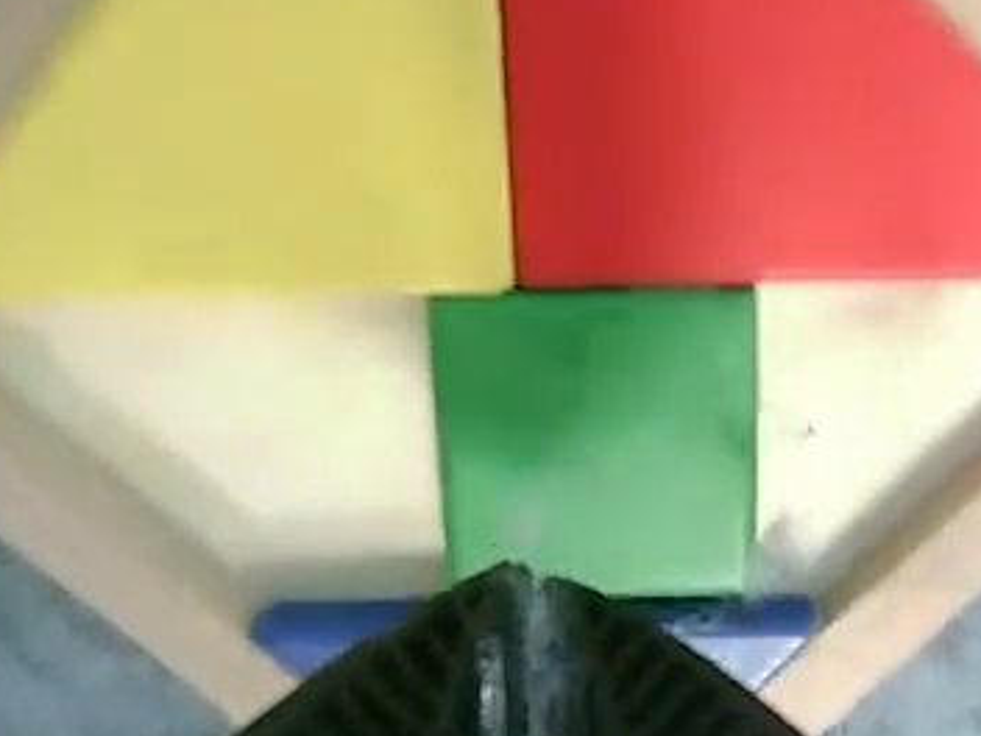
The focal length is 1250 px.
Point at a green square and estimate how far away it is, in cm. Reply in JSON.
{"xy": [595, 411], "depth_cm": 13.9}
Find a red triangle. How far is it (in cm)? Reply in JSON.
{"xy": [748, 104], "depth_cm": 12.6}
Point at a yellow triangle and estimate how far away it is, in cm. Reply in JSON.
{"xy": [266, 115], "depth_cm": 12.8}
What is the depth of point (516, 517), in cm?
14.3
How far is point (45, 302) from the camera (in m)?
0.140
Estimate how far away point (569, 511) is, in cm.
14.3
